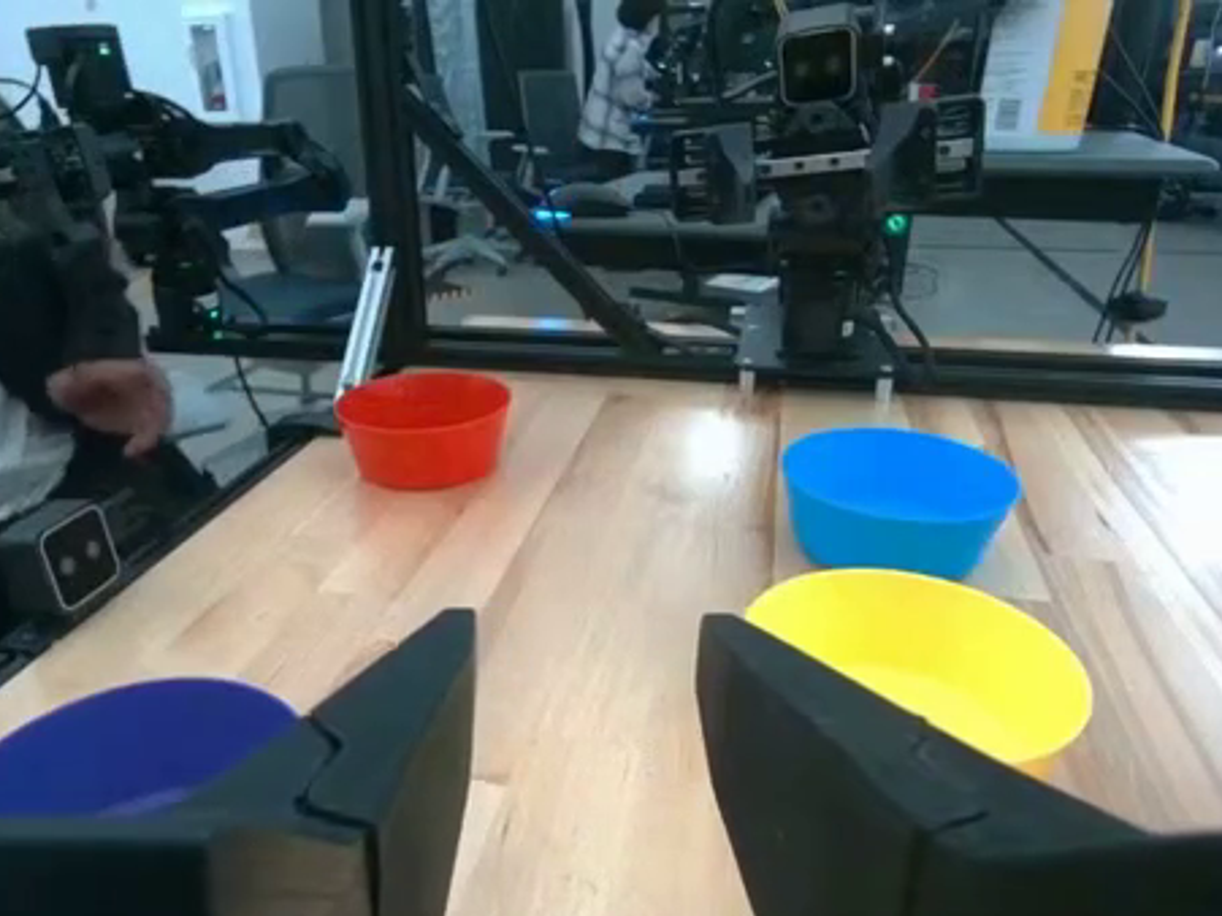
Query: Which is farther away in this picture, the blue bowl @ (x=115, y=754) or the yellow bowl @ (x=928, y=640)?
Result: The yellow bowl.
